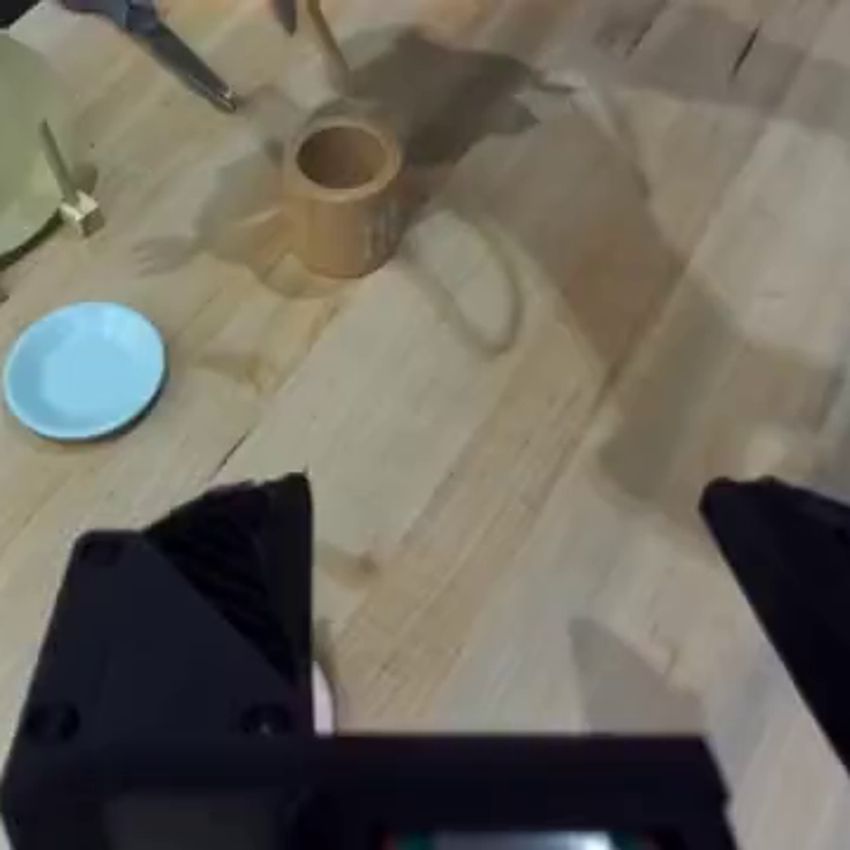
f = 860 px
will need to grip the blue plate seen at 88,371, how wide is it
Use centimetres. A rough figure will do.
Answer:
Around 8 cm.
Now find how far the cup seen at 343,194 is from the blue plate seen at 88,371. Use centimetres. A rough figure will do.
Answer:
Around 15 cm.
